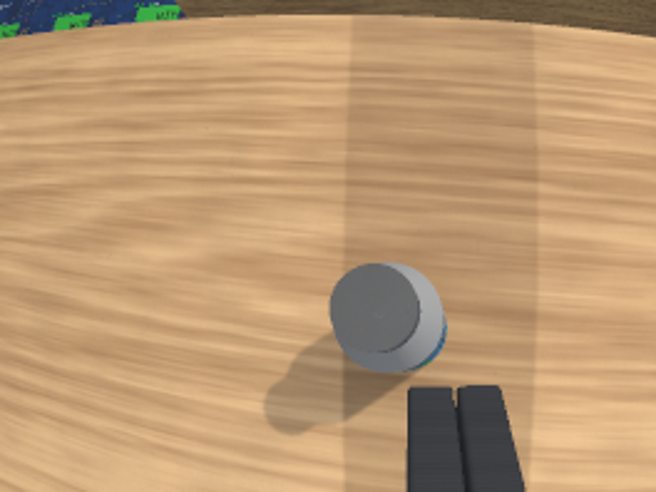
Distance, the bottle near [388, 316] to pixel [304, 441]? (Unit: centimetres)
approximately 14.7 cm
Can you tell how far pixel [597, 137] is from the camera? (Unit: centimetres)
approximately 29.2 cm
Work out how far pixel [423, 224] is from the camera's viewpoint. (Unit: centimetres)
approximately 30.5 cm
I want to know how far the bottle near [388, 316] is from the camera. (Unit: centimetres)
approximately 18.0 cm
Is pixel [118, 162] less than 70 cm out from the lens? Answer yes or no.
yes
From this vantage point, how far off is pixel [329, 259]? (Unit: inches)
approximately 12.4 in
